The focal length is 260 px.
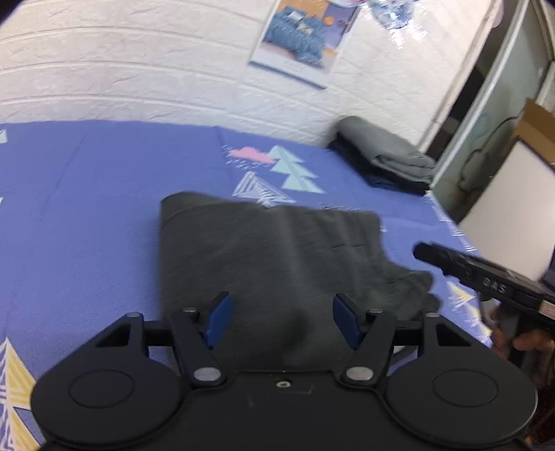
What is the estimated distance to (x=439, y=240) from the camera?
522 mm

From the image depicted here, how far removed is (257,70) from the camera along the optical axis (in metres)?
0.469

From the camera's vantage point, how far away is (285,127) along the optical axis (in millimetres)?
600

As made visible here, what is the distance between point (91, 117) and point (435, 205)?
3.073ft

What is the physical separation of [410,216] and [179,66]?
59.0 cm

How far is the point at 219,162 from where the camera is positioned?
1.263ft

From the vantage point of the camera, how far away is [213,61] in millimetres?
420

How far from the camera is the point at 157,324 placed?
0.292 feet

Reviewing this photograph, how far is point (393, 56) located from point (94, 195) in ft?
2.412

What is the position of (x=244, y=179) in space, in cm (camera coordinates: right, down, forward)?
(-5.8, -8.5, 37.7)

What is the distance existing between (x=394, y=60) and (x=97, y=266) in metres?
0.773

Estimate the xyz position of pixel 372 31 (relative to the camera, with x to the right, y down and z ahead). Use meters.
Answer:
(0.219, -0.503, 0.459)

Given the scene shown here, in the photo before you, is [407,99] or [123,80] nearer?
[123,80]

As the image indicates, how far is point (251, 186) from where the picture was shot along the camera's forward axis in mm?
369

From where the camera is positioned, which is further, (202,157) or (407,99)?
(407,99)

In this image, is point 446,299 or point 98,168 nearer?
point 98,168

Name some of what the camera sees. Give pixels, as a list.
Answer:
- pants [278,250]

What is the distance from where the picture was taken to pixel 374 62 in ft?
1.740
